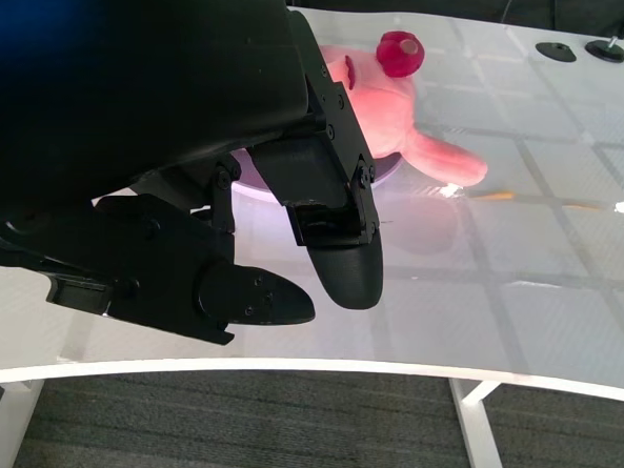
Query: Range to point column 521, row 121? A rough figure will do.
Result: 46 centimeters
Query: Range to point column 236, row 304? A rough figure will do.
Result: 11 centimeters
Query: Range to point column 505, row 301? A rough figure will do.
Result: 29 centimeters
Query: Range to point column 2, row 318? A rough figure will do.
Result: 24 centimeters
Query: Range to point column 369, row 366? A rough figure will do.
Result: 25 centimeters
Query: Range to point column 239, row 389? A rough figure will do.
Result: 95 centimeters
